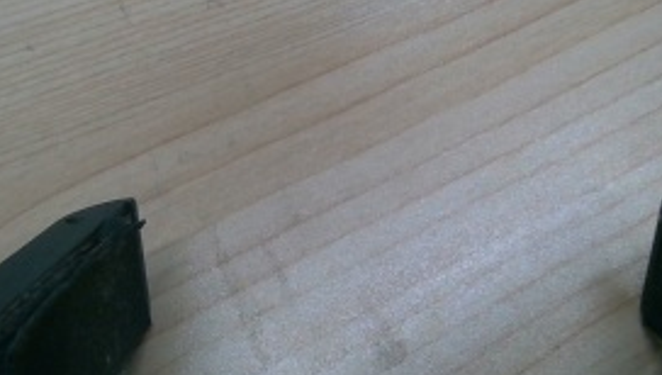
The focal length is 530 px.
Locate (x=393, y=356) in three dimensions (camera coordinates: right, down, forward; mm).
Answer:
(11, 30, 94)

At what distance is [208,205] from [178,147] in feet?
0.053

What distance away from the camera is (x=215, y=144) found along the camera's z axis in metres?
0.115

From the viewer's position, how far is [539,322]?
96mm

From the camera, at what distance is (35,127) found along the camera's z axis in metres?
0.119

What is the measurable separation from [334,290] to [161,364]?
0.110 ft

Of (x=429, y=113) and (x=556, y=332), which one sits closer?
(x=556, y=332)

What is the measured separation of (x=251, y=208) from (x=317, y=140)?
2.1cm

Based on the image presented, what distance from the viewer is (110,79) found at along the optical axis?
0.124 meters

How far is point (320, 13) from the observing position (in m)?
0.131

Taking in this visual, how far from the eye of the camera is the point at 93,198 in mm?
110

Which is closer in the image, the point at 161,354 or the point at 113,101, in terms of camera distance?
the point at 161,354

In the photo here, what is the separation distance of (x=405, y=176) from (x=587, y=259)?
39mm

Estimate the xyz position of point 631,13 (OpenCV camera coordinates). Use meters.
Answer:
(0.074, -0.043, 0.129)

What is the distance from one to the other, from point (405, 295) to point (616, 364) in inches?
1.53

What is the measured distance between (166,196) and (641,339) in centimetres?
9.5

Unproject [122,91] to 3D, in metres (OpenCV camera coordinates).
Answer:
(-0.048, -0.022, 0.122)

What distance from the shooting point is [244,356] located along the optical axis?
0.311 feet

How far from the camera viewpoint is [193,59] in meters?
0.126

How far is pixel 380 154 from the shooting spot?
113 mm
